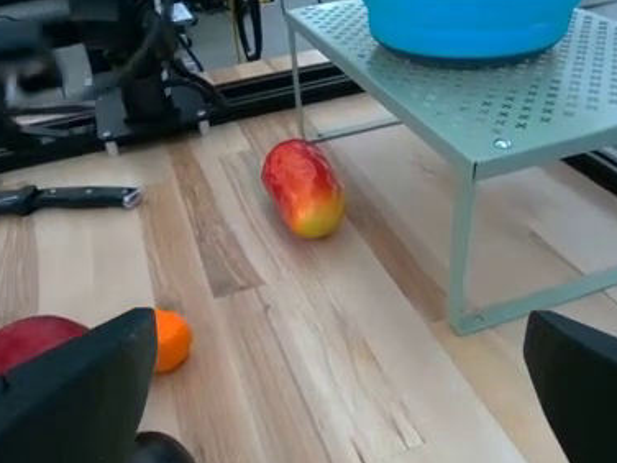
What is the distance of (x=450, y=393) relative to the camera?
1.061 ft

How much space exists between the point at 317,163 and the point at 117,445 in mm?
373

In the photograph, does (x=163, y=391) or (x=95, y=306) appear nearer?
(x=163, y=391)

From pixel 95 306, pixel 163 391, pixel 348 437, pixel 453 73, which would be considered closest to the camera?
pixel 348 437

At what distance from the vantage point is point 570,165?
0.52 meters

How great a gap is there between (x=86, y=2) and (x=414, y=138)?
1.171 ft

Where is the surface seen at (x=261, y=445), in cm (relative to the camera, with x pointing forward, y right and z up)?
(30.2, -2.7, -12.2)

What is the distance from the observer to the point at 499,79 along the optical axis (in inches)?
13.87

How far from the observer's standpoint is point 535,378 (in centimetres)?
10.5

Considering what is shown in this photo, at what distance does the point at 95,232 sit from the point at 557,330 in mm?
449

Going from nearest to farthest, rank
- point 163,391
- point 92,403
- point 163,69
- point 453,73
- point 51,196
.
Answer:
1. point 92,403
2. point 163,391
3. point 453,73
4. point 51,196
5. point 163,69

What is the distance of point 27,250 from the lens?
461 mm

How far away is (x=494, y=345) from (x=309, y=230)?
0.16 m

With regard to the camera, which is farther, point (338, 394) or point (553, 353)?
point (338, 394)

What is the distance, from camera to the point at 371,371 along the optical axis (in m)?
0.34

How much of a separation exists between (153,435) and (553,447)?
0.21m

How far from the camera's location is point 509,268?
0.41 meters

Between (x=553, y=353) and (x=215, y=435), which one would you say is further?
(x=215, y=435)

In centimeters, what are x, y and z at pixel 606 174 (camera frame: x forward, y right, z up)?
(48.5, 26.6, 5.1)

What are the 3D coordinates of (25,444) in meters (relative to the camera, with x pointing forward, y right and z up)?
(0.063, -0.034, -0.026)

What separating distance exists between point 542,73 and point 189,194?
1.057 feet

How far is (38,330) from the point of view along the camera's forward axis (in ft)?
0.93

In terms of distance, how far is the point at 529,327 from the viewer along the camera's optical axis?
109 millimetres
